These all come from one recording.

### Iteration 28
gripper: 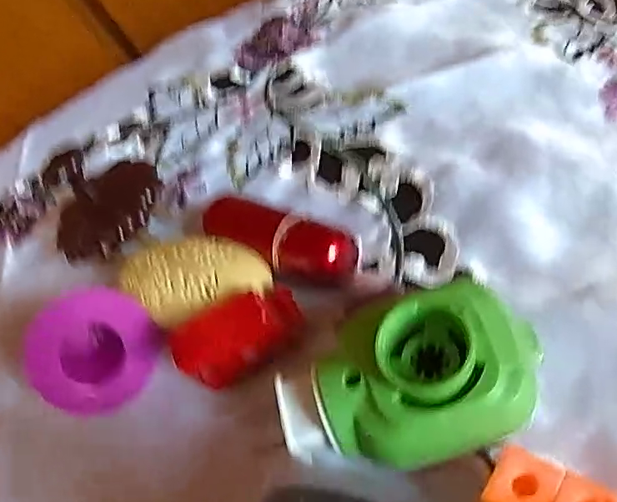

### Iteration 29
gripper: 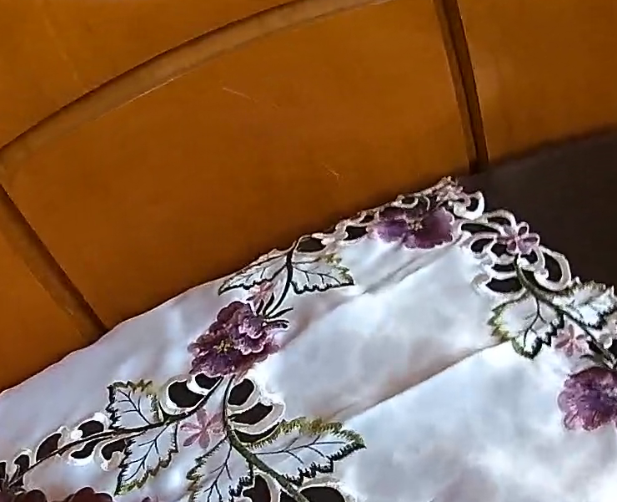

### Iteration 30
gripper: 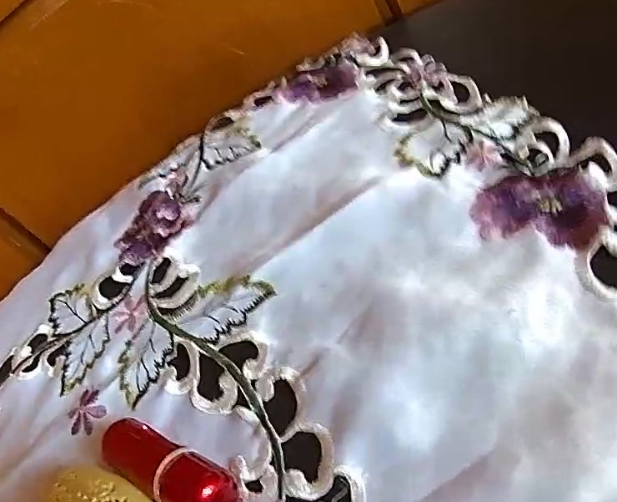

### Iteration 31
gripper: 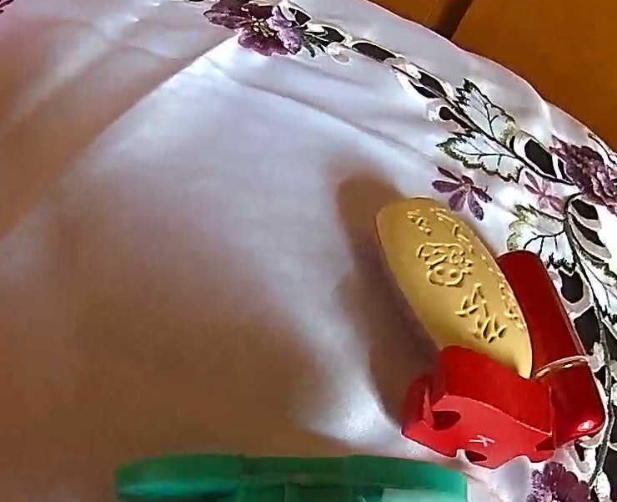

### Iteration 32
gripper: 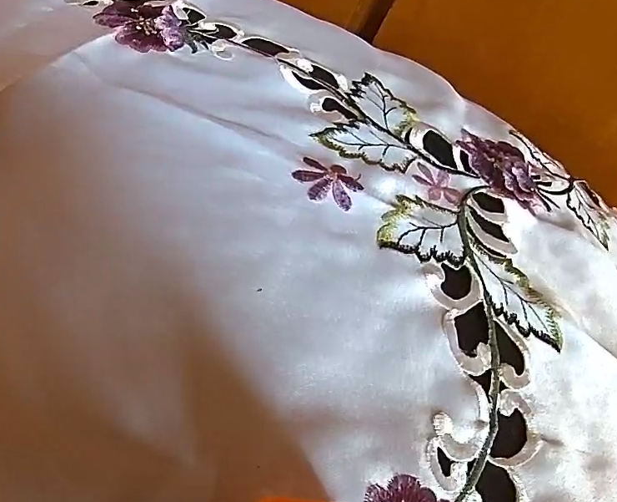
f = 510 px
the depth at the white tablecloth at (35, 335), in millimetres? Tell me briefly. 123 mm from the camera.
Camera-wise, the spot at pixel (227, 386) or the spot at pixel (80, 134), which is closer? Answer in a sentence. The spot at pixel (227, 386) is nearer.
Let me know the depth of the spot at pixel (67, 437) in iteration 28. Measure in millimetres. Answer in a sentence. It's roughly 204 mm from the lens.
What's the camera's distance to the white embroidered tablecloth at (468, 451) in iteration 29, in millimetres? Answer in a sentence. The depth is 210 mm.
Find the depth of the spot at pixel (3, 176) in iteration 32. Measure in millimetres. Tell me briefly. About 154 mm.
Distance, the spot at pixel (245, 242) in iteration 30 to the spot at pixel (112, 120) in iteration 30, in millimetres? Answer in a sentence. I get 207 mm.
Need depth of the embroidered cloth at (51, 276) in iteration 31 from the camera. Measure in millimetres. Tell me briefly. 136 mm or so.
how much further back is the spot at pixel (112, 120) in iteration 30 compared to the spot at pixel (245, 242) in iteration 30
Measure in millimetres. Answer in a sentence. It's 123 mm deeper.
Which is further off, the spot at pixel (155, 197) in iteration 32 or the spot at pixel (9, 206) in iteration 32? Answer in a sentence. My answer is the spot at pixel (155, 197) in iteration 32.
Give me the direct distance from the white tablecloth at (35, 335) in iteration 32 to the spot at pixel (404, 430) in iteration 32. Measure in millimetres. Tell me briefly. Best guess: 111 mm.
